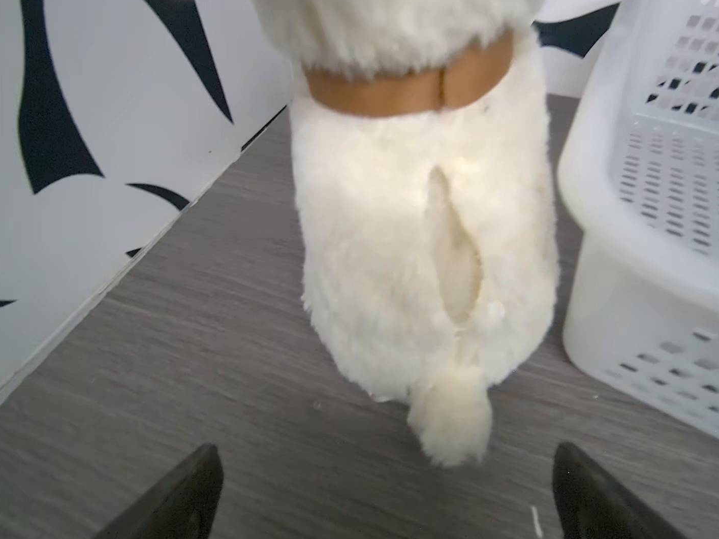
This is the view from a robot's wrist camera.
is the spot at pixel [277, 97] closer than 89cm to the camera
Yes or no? Yes
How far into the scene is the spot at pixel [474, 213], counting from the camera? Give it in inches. 3.7in, roughly.
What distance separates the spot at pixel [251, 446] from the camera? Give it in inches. Somewhere near 5.9in.
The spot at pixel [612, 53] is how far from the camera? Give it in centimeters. It's roughly 14.3cm from the lens.
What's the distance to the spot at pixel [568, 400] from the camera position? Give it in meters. It's about 0.155m away.
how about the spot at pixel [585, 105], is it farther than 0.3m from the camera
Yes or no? No
